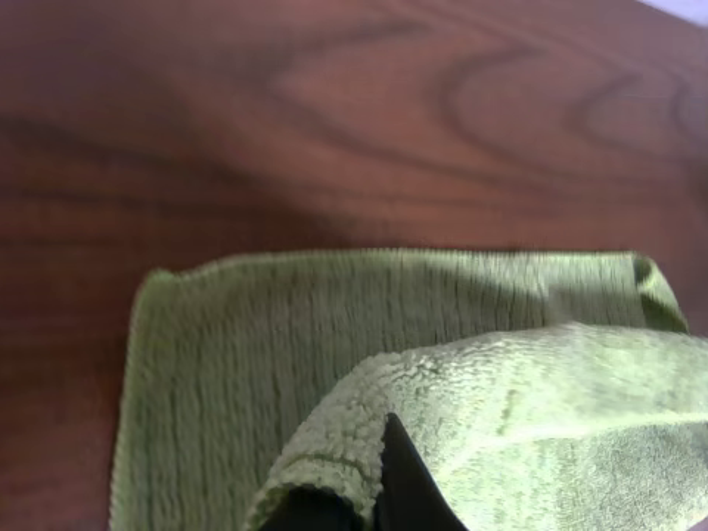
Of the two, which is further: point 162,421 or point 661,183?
point 661,183

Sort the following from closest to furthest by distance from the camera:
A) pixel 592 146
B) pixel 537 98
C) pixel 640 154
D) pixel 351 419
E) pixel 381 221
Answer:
pixel 351 419 → pixel 381 221 → pixel 537 98 → pixel 592 146 → pixel 640 154

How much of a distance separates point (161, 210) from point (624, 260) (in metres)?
0.244

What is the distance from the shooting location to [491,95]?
24.5 cm

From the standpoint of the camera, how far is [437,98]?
223 millimetres

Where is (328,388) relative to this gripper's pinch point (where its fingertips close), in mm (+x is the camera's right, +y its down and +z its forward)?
(-10, 9, 71)

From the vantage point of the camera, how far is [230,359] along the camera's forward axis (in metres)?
0.151

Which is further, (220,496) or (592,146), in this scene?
(592,146)

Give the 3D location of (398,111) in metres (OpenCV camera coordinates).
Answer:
(0.020, -0.067, 0.208)

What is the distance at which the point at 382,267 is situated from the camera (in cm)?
18.8

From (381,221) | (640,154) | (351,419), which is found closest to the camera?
(351,419)

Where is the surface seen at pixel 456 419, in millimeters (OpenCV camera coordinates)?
(31, 46, 143)

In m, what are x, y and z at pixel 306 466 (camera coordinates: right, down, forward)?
(-0.007, 0.029, 0.070)

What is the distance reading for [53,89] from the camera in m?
0.140

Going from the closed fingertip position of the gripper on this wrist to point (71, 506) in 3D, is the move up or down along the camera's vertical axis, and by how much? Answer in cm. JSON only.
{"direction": "down", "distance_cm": 2.8}

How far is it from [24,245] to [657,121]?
0.385 m

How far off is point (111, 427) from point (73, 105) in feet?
0.306

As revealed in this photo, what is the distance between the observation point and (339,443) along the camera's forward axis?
0.078 metres

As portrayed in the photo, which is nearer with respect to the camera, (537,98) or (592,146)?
(537,98)

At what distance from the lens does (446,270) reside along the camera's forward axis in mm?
204

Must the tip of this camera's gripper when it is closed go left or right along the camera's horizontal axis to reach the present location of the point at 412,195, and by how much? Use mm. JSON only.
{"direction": "right", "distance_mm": 24}

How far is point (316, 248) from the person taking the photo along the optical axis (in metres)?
0.175

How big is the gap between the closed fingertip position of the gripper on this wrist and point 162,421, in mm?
71

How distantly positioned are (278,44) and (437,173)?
0.278ft

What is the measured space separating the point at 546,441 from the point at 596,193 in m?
0.158

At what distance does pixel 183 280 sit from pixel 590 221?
22.5 cm

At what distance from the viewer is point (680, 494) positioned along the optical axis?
0.778 feet
